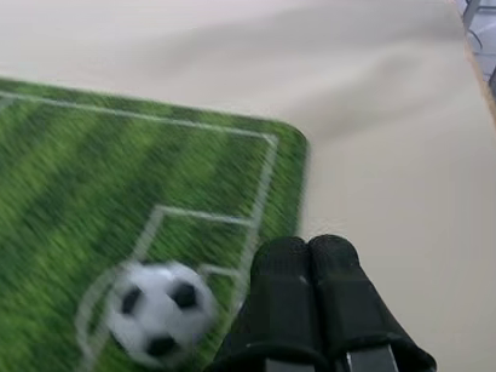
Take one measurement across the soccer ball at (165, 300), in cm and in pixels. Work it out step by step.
Real span ≈ 2.5 cm
Edge pixels: (126, 353), (190, 268)
Span in the image = √((190 − 126)² + (353 − 268)²) = 106 px
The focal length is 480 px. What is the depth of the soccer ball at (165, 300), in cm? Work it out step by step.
Distance = focal length × real span / span in the image = 480 × 2.5 / 106 = 11.3 cm
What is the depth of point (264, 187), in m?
0.164
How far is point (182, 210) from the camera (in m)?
0.152
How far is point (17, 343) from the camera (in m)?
0.113
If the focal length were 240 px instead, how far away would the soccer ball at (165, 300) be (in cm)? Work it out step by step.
Distance = focal length × real span / span in the image = 240 × 2.5 / 106 = 5.7 cm
